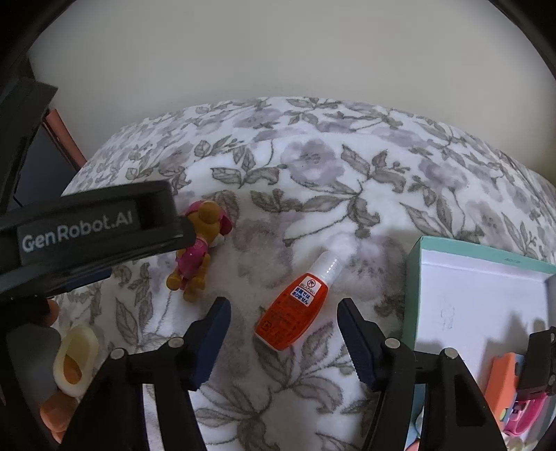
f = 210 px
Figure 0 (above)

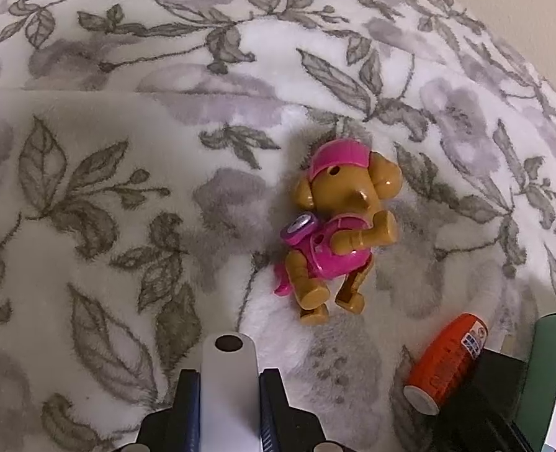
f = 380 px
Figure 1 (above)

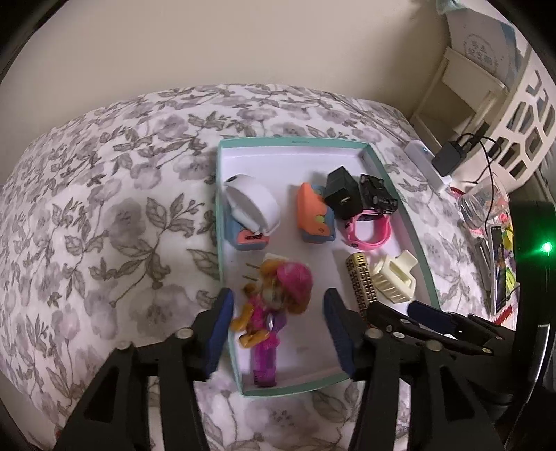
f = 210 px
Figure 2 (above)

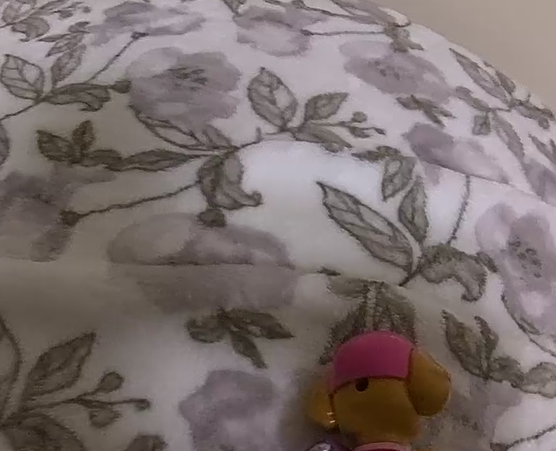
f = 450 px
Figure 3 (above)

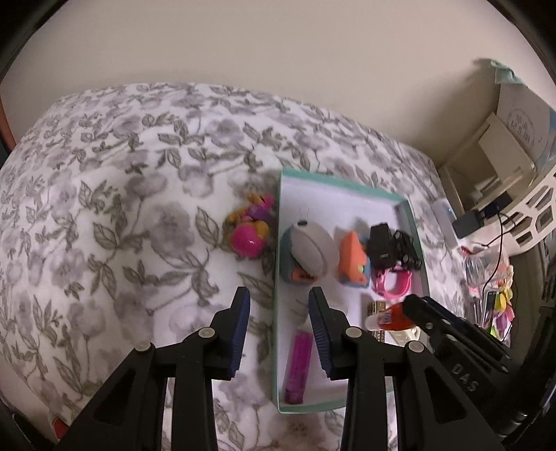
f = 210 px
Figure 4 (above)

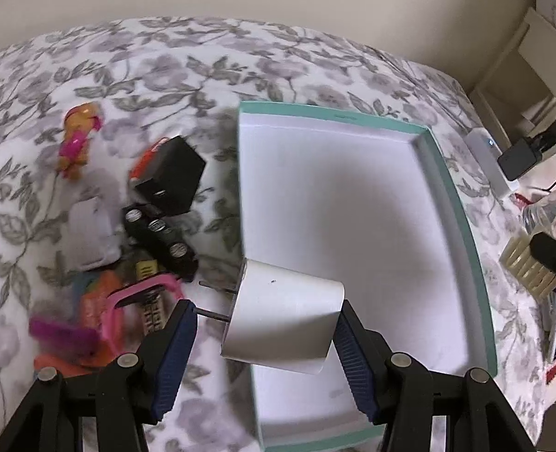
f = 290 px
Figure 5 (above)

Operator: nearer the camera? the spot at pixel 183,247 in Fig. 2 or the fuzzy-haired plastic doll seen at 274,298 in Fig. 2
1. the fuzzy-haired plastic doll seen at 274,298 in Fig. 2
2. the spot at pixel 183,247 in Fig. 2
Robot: 1
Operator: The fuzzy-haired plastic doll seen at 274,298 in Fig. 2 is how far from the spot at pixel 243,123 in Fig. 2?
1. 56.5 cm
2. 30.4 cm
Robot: 2
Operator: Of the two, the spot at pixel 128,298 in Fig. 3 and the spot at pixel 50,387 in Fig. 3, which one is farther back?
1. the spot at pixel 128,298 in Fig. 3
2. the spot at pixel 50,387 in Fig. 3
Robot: 1
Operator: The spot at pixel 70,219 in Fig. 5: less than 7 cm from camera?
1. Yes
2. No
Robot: 2
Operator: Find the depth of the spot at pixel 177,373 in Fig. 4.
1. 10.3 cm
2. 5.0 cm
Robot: 2
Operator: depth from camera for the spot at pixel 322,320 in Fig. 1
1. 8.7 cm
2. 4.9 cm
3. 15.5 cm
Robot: 3
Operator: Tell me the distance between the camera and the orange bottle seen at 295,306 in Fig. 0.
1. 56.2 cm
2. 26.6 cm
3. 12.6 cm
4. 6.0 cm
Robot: 3
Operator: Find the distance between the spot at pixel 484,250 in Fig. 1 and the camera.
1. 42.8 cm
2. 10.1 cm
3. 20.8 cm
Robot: 3
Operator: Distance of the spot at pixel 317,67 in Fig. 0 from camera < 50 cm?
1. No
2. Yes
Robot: 2
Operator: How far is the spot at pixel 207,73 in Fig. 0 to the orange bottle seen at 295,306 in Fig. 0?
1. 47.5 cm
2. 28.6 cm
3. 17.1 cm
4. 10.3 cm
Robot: 1
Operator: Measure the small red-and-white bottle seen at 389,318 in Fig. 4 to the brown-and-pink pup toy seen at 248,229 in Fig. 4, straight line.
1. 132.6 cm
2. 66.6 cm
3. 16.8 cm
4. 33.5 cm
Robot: 3
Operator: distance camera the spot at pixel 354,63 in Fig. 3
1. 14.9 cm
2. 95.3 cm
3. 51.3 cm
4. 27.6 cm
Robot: 4
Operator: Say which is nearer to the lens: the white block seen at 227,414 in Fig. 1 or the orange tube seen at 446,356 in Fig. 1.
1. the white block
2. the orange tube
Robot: 1
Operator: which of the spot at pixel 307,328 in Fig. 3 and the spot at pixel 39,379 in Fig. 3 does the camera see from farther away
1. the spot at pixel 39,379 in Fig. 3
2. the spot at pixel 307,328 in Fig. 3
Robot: 2
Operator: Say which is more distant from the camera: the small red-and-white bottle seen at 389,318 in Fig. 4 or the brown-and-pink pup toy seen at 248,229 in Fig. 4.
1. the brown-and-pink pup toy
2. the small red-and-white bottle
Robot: 1
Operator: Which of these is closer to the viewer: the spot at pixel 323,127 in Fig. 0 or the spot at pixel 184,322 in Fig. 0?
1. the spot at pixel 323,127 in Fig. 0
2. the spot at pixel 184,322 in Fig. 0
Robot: 2
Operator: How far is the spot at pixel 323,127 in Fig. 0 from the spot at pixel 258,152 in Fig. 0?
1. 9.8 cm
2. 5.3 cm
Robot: 1
